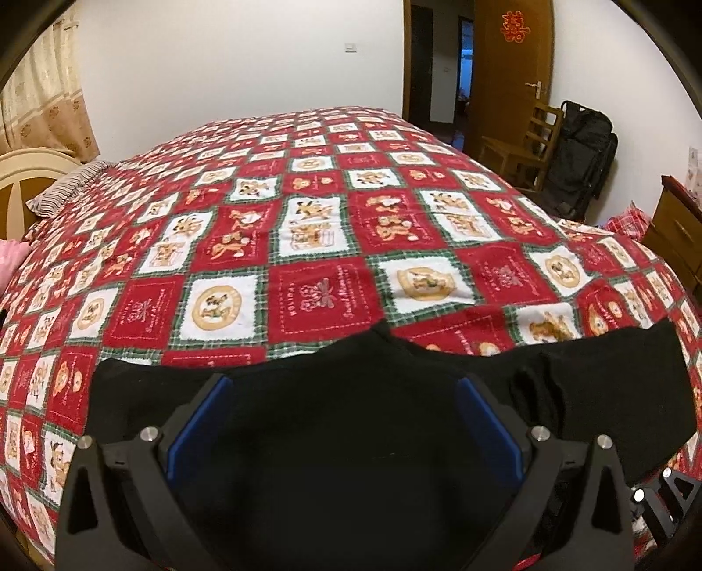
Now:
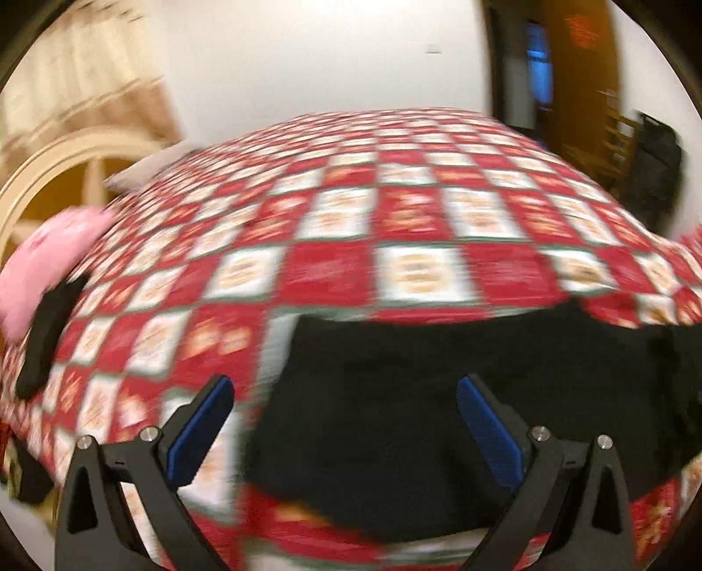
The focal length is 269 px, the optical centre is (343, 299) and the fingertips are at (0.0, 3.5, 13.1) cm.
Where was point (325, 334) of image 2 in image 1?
[107, 381]
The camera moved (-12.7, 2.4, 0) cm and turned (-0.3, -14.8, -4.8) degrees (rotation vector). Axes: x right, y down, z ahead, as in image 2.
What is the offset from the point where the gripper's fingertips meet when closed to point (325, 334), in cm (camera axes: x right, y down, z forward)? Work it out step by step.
In image 1: (107, 381)
Lens distortion: too large to triangulate
Depth by eye ≈ 20.0 cm
Right of the camera = (x - centre x) * depth / focal length = (325 - 343) * 20.0 / 269 = -1.3 cm
Down from the camera = (y - centre y) * depth / focal length = (334 - 299) * 20.0 / 269 = 2.6 cm
Offset = (right, down, depth) - fingertips = (-1.3, 2.6, 20.0) - (0.0, 3.5, 13.1) = (-1.3, -0.9, 6.9) cm
If I closed now, would that point be between the fingertips? no
